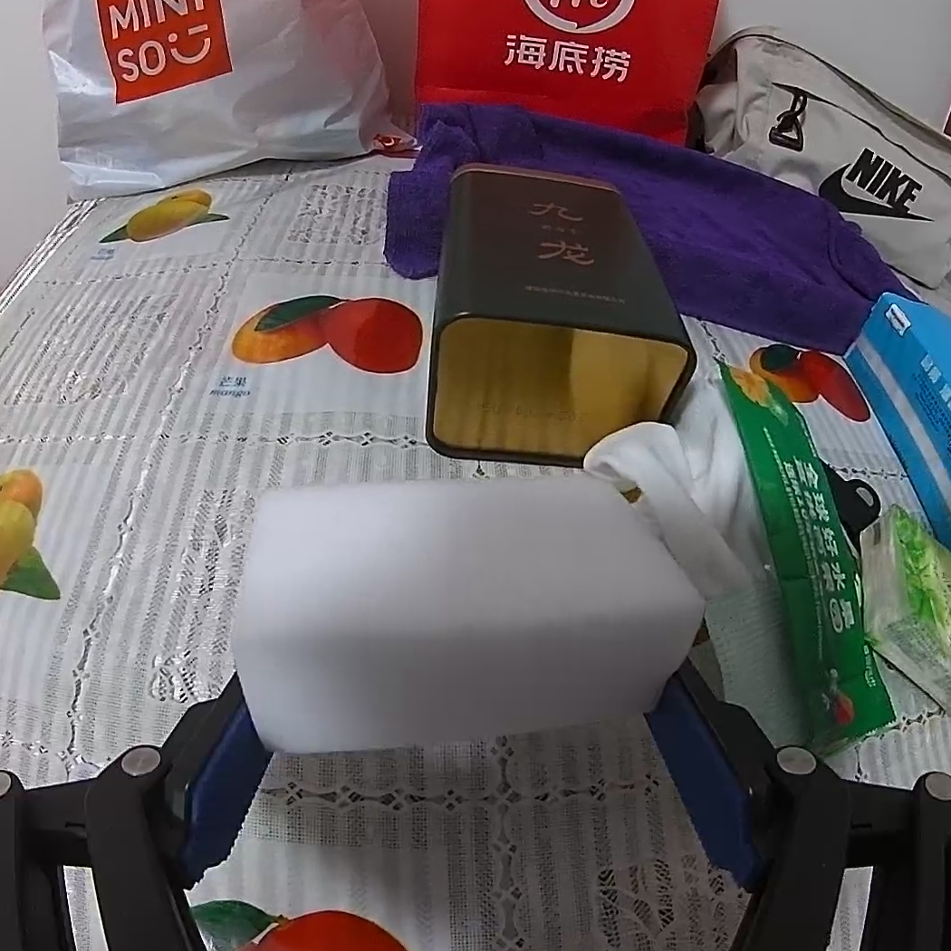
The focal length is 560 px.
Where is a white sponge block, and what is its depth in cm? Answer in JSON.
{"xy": [398, 615], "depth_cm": 8.2}
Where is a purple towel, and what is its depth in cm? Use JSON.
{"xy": [816, 288], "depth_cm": 24.5}
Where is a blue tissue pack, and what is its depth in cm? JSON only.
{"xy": [926, 378], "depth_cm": 20.2}
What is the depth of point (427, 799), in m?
0.127
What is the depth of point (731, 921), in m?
0.109
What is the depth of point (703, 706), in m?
0.087
